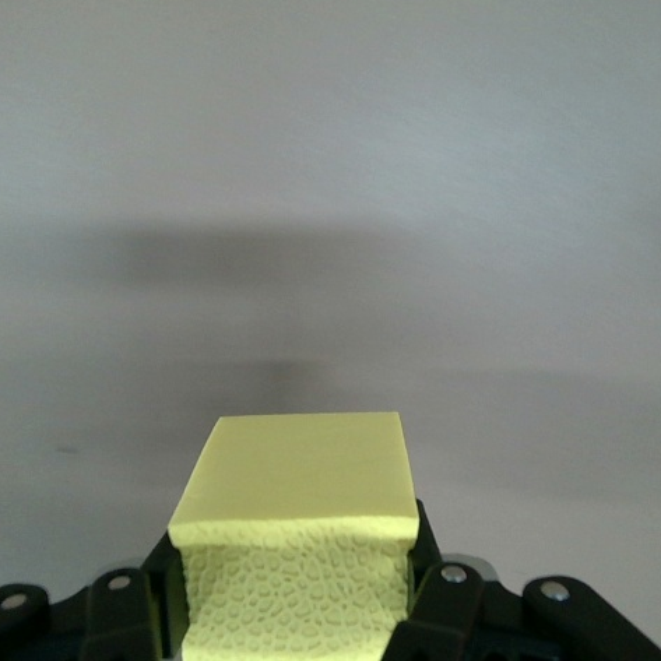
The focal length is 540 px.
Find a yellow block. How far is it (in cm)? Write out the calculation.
Location: (294, 527)
Edge pixels: (171, 537), (415, 537)
Apparent size = 415 - 171 = 244 px
Real size ≈ 5.8 cm
Distance from the camera = focal length × real size / apparent size = 540 × 5.8 / 244 = 12.8 cm
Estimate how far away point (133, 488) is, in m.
0.31
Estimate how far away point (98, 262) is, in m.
0.28
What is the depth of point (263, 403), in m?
0.29
